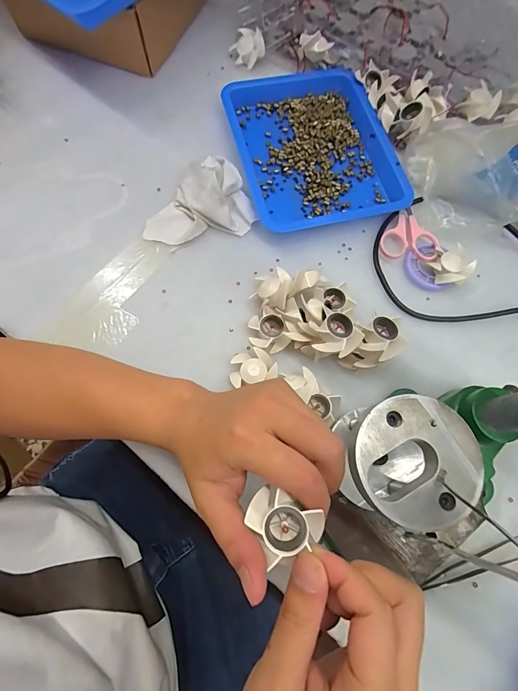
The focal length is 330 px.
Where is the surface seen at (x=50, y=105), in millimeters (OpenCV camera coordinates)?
(-252, -290, 396)

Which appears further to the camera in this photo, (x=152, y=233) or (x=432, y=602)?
(x=152, y=233)

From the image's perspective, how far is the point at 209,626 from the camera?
15.37 inches

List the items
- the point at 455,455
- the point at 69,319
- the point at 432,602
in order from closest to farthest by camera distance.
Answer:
1. the point at 455,455
2. the point at 432,602
3. the point at 69,319

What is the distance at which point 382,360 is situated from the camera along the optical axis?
284mm

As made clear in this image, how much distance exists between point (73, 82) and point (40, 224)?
0.215 m

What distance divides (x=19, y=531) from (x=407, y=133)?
0.552 metres

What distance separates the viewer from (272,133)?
1.305 ft

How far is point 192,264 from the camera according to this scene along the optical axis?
0.350 m

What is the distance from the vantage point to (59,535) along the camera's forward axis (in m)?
0.296

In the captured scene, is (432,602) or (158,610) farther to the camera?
(158,610)

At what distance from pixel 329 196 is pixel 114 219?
241 millimetres

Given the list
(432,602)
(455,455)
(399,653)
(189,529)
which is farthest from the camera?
(189,529)

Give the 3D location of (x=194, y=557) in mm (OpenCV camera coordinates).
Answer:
(-81, 266, 411)

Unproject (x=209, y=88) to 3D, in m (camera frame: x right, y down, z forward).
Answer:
(-0.064, -0.331, 0.421)

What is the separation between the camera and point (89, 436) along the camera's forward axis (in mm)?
267

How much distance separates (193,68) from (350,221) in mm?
303

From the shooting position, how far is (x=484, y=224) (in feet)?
1.155

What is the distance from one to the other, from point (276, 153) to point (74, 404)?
1.130 ft

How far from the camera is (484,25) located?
447mm

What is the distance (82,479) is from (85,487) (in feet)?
0.050

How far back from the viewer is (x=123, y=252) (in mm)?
346
